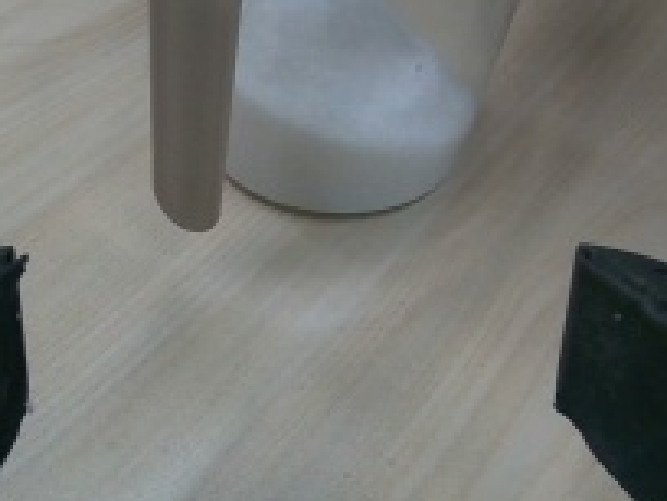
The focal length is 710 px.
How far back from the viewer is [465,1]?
154mm

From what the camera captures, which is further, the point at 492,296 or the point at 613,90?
the point at 613,90

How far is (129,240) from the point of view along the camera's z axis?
181mm

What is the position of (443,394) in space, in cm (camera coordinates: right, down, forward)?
(2.4, 3.3, 16.7)

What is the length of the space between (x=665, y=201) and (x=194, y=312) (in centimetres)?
13.9

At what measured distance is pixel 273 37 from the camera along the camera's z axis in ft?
0.51

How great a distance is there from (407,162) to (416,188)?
0.039 feet

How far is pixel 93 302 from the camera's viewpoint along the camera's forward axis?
6.63 inches

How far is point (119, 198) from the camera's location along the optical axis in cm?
19.1

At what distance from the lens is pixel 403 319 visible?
7.02 inches

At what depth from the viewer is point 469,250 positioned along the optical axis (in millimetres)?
195

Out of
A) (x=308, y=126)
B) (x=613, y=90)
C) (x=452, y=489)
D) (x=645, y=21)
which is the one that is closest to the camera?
(x=452, y=489)

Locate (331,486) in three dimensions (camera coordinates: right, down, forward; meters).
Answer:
(-0.001, 0.049, 0.149)

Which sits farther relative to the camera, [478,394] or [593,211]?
[593,211]

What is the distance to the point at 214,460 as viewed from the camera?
0.487 feet

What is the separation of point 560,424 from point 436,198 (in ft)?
0.23

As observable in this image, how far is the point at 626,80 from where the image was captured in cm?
25.3

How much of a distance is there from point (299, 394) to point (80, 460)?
0.05 m

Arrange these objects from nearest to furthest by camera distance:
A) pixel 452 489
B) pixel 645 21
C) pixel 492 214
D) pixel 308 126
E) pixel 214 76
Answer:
pixel 214 76
pixel 452 489
pixel 308 126
pixel 492 214
pixel 645 21

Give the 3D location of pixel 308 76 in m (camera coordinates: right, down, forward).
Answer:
(-0.006, -0.040, 0.163)

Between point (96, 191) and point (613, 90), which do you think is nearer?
point (96, 191)

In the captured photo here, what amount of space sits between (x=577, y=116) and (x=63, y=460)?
18.5 centimetres

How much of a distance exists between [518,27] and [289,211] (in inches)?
4.98
